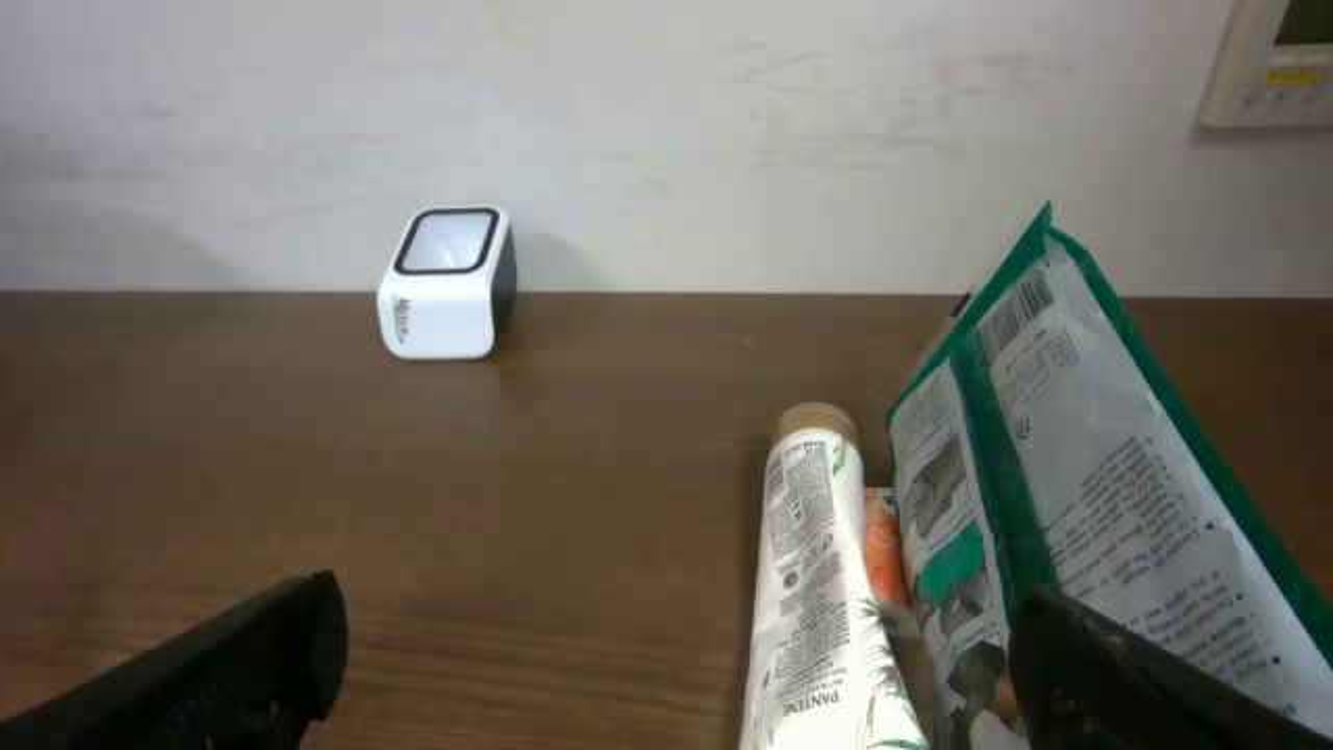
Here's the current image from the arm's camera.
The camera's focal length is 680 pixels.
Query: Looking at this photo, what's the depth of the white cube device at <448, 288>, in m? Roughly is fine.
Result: 0.51
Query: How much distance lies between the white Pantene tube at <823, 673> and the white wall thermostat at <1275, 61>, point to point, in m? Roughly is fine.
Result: 0.56
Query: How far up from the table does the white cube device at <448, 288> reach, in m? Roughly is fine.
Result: 0.08
